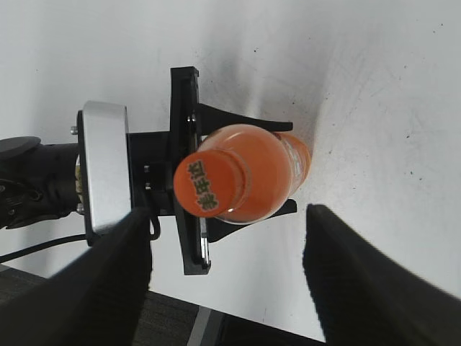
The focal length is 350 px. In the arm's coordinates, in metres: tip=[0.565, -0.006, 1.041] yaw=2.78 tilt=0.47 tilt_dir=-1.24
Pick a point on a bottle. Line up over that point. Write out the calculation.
Bottle: at (240, 176)
Going straight down, the gripper lands at: (261, 204)
Error right in the picture ~ -0.004 m
Error up in the picture ~ 0.016 m
Picture right, in the arm's axes = (cos(yaw), sin(yaw)) = (cos(2.78), sin(2.78)) = (-0.935, 0.354)
Picture up, in the arm's axes = (-sin(yaw), cos(yaw)) = (-0.354, -0.935)
Move = error right * picture right + error up * picture up = -0.004 * (-0.935, 0.354) + 0.016 * (-0.354, -0.935) = (-0.002, -0.016) m
Goal = tip + move = (0.565, -0.006) + (-0.002, -0.016) = (0.563, -0.022) m
Distance to move = sqrt((-0.002)**2 + (-0.016)**2) = 0.016 m
Lined up already (within 0.02 m)? 0.016 < 0.02, so yes
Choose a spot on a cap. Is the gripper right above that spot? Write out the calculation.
Cap: at (209, 183)
Going straight down, the gripper lands at: (261, 204)
Error right in the picture ~ -0.015 m
Error up in the picture ~ 0.014 m
Picture right, in the arm's axes = (cos(yaw), sin(yaw)) = (cos(2.78), sin(2.78)) = (-0.935, 0.354)
Picture up, in the arm's axes = (-sin(yaw), cos(yaw)) = (-0.354, -0.935)
Move = error right * picture right + error up * picture up = -0.015 * (-0.935, 0.354) + 0.014 * (-0.354, -0.935) = (0.009, -0.018) m
Goal = tip + move = (0.565, -0.006) + (0.009, -0.018) = (0.574, -0.024) m
Distance to move = sqrt(0.009**2 + (-0.018)**2) = 0.02012 m
Lined up (within 0.02 m)? 0.02012 >= 0.02, so no
